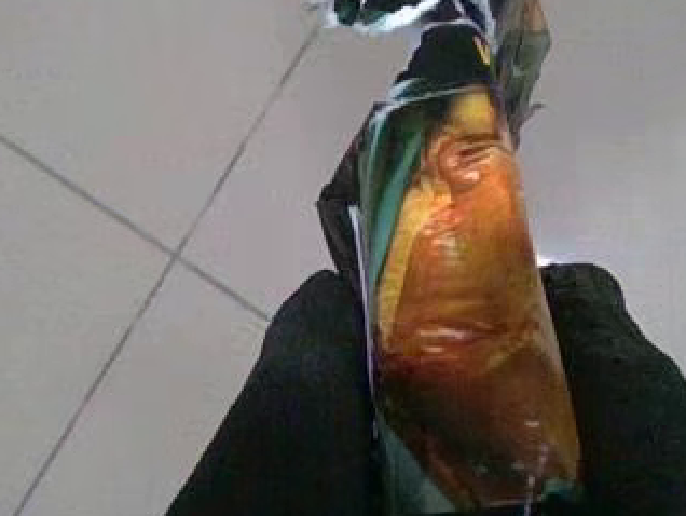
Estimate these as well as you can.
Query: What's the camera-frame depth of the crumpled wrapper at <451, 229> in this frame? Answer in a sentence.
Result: The estimated depth of the crumpled wrapper at <451, 229> from the camera is 0.074 m.
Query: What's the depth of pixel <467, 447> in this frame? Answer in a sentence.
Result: The estimated depth of pixel <467, 447> from the camera is 0.067 m.
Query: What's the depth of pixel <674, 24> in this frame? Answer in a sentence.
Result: The estimated depth of pixel <674, 24> from the camera is 0.597 m.
